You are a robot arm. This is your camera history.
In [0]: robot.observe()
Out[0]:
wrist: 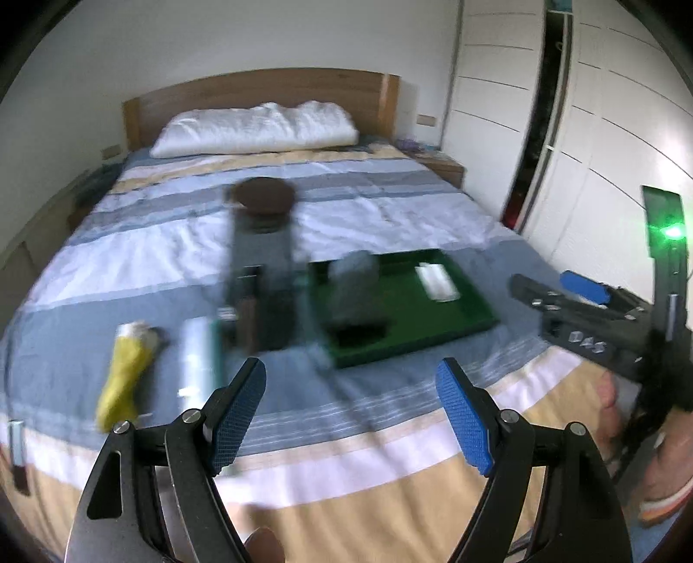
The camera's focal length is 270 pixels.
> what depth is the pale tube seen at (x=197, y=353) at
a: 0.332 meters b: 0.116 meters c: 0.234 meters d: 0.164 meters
a
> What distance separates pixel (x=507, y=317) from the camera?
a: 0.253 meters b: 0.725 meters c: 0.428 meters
c
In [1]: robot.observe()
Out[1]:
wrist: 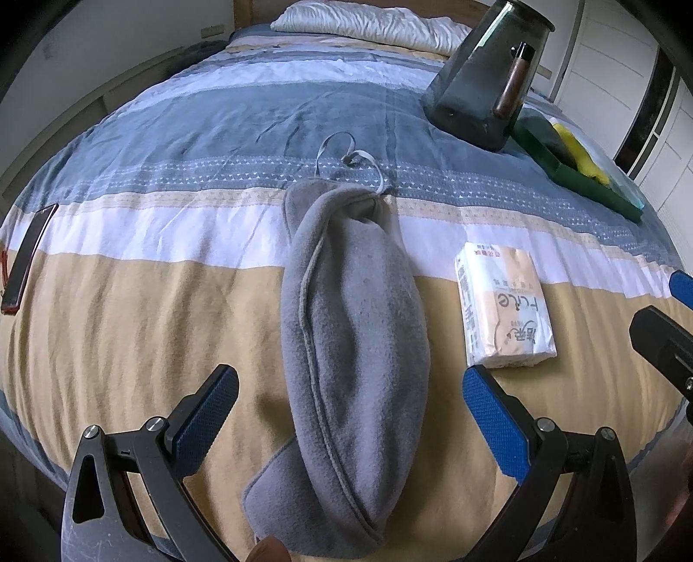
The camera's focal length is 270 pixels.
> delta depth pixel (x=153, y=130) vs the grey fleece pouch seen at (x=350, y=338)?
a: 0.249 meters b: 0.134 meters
b
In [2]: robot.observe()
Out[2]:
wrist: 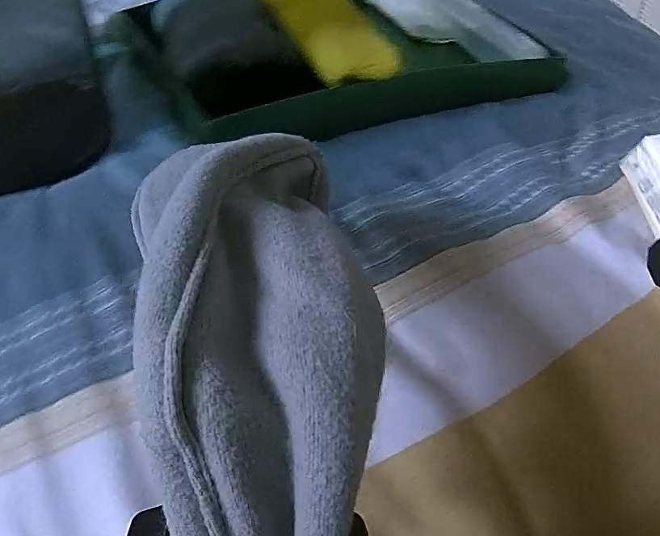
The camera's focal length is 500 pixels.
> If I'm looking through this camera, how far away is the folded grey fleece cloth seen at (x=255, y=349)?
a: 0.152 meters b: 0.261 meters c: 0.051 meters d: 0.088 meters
d
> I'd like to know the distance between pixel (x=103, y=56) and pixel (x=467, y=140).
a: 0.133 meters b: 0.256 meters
b
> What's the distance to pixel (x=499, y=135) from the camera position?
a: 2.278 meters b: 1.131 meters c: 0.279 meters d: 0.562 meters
c
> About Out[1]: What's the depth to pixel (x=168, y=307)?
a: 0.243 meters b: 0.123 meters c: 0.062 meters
b
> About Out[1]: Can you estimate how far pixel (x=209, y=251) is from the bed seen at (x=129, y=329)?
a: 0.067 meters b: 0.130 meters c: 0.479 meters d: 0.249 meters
a
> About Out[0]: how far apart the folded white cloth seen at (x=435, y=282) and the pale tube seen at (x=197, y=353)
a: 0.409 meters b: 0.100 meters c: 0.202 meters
a
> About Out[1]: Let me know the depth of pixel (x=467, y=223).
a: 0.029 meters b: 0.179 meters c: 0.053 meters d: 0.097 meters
b
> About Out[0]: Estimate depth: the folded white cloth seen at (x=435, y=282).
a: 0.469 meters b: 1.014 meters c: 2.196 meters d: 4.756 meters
a
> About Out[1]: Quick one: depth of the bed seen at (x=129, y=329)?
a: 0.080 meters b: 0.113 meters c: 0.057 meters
b
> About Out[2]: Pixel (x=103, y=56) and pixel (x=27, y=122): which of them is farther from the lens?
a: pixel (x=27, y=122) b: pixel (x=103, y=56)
b
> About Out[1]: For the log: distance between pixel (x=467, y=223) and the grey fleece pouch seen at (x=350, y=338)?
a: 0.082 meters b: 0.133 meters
b
